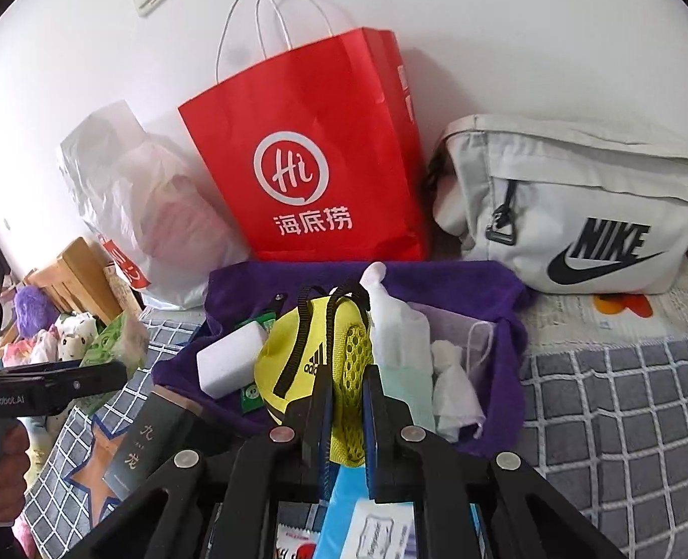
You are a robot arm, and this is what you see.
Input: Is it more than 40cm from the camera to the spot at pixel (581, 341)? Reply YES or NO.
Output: NO
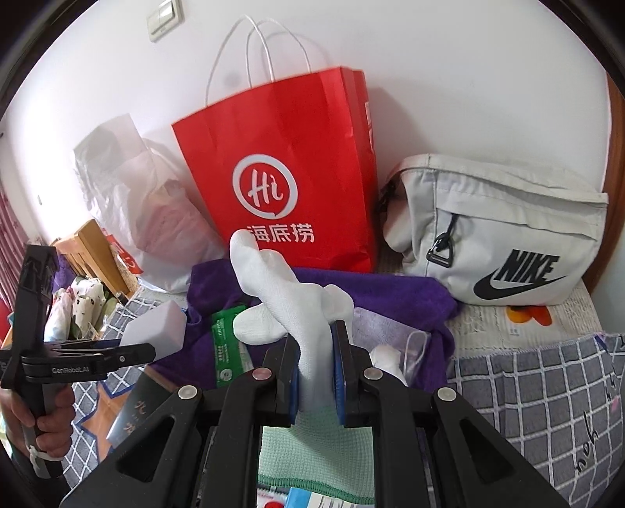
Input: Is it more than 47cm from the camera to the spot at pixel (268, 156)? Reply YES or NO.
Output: NO
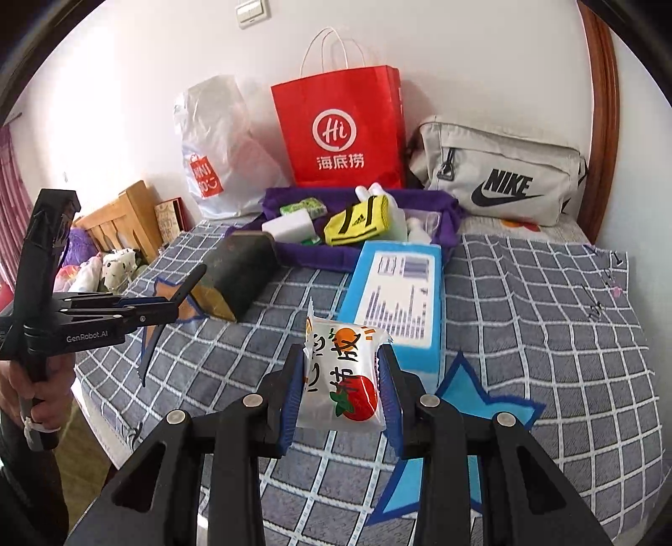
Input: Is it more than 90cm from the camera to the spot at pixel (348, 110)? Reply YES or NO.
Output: NO
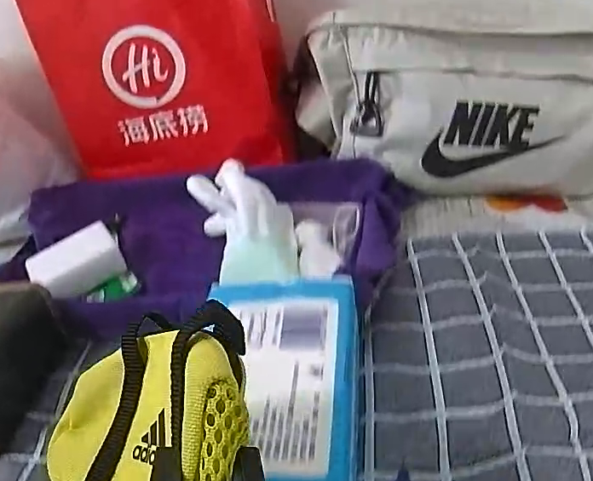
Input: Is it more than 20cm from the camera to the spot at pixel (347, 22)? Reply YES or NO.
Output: YES
